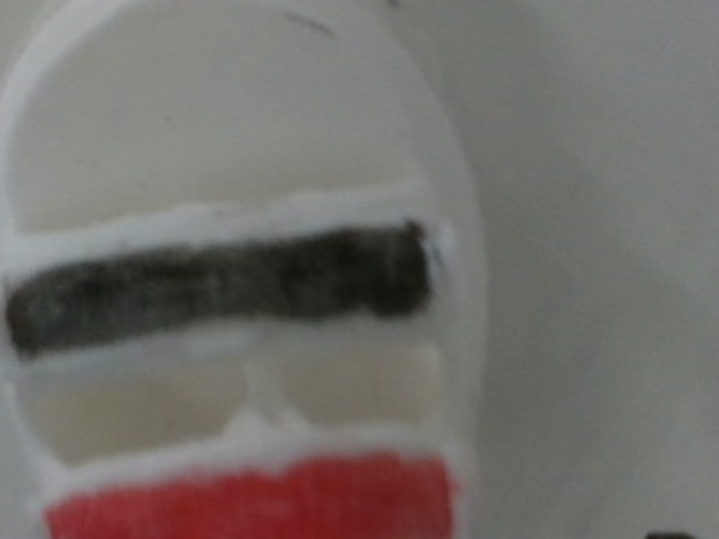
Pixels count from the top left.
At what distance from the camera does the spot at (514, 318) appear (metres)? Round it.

From the viewpoint of this photo, the spot at (514, 318) is 0.14 metres away.

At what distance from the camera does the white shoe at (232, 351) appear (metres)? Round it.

From the viewpoint of this photo, the white shoe at (232, 351) is 0.09 metres away.

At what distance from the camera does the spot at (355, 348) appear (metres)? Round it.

From the viewpoint of this photo, the spot at (355, 348) is 0.09 metres away.

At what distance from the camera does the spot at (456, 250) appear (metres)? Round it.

From the viewpoint of this photo, the spot at (456, 250) is 0.12 metres away.

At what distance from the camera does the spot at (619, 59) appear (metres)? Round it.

From the viewpoint of this photo, the spot at (619, 59) is 0.13 metres away.

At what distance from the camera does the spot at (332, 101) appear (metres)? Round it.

From the viewpoint of this photo, the spot at (332, 101) is 0.09 metres away.

